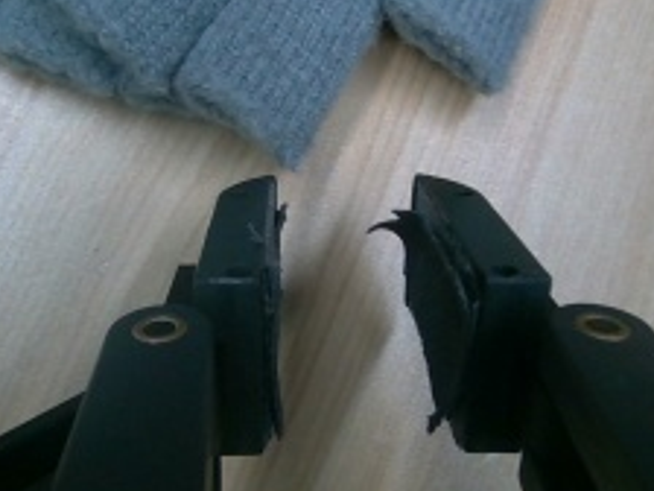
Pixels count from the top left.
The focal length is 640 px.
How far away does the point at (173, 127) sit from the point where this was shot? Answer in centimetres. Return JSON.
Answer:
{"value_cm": 11.8}
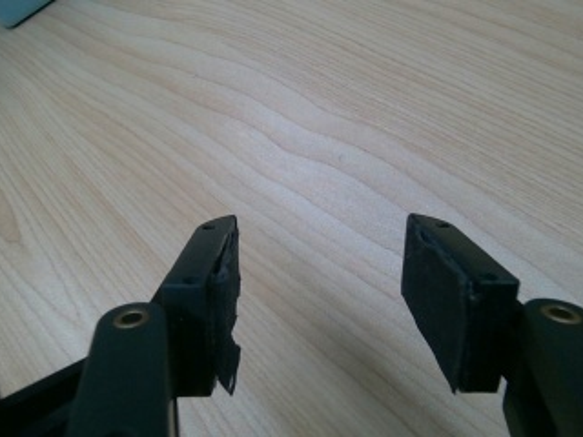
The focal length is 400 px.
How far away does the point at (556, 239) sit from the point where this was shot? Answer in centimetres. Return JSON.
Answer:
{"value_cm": 14.2}
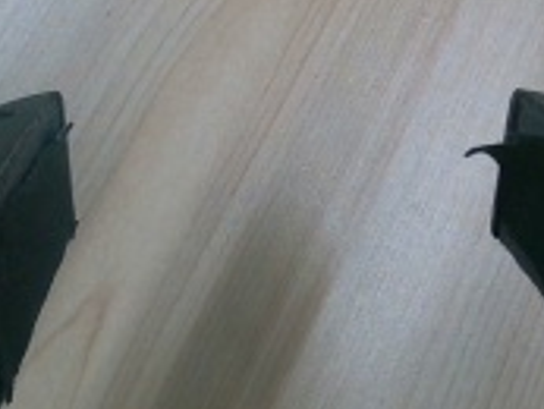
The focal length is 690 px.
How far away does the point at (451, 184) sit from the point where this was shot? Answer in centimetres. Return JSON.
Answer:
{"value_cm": 15.7}
